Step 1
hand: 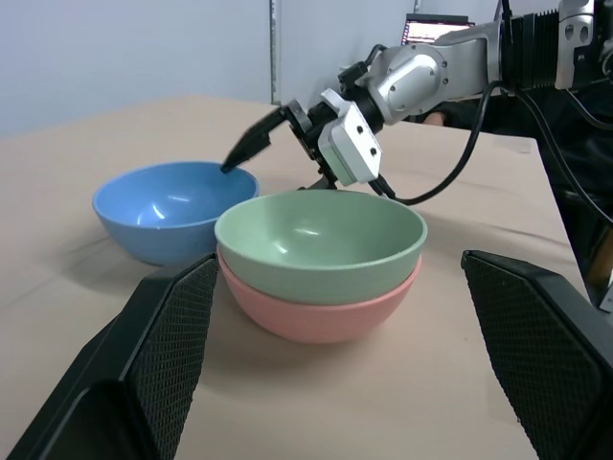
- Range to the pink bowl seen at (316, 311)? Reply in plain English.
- In this image, the depth of the pink bowl seen at (316, 311) is roughly 20.0 centimeters.
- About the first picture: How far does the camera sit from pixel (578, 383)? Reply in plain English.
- The z-distance from the camera to pixel (578, 383) is 6.0 centimeters.
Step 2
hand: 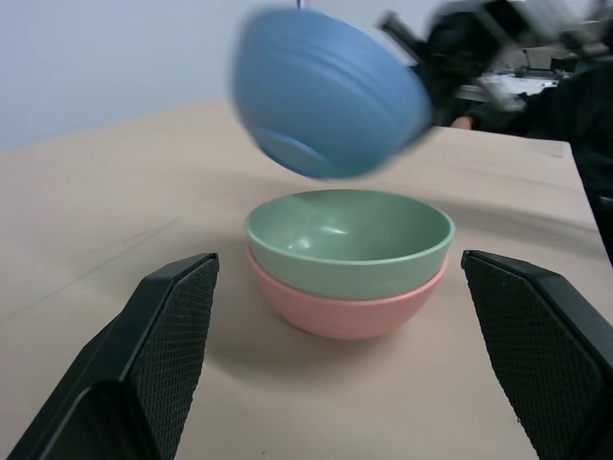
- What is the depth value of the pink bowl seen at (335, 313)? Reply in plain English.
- The depth at the pink bowl seen at (335, 313) is 20.1 centimeters.
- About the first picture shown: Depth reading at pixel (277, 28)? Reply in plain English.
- Looking through the camera, pixel (277, 28) is about 117.5 centimeters away.
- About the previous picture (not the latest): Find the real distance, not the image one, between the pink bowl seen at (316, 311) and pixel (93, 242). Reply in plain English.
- Straight-line distance, the pink bowl seen at (316, 311) to pixel (93, 242): 23.2 centimeters.
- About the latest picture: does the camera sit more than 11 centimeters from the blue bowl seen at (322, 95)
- yes
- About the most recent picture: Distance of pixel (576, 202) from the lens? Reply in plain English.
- Measured from the camera, pixel (576, 202) is 44.9 centimeters away.
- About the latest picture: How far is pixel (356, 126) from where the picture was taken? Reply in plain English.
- From where the picture was taken, pixel (356, 126) is about 19.9 centimeters away.
